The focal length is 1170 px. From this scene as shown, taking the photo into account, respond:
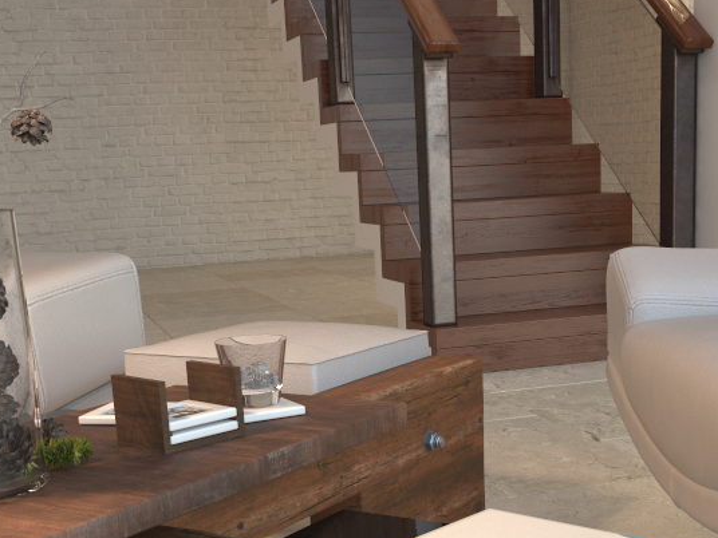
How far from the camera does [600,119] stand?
461 centimetres

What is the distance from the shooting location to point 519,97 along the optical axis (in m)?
5.16

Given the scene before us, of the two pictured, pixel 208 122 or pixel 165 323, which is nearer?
pixel 165 323

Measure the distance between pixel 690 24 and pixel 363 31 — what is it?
117 centimetres

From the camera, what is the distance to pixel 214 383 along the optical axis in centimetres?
138

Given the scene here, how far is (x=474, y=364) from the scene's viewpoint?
6.53ft

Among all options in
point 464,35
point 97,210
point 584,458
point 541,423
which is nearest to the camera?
point 584,458

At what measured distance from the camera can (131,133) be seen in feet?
29.1

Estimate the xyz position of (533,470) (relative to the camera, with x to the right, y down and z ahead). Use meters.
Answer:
(0.39, 0.45, 2.59)

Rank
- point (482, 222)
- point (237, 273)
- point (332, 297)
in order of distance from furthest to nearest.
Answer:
point (237, 273)
point (332, 297)
point (482, 222)

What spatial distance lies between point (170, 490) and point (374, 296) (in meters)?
5.17

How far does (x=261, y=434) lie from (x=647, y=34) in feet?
10.7

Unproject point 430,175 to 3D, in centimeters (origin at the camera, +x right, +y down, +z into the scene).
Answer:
(23, -29, 380)

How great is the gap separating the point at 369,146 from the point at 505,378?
135 cm

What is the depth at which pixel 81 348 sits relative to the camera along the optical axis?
2498 mm

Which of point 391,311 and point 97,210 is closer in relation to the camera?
point 391,311

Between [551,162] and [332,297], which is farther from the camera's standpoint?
[332,297]

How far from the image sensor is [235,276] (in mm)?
7926

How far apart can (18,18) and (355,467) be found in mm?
7599

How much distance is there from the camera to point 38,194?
28.6ft

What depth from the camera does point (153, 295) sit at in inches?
274

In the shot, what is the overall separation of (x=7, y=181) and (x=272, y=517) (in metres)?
7.58

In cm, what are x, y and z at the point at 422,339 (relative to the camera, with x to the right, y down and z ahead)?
(11, 12, 204)
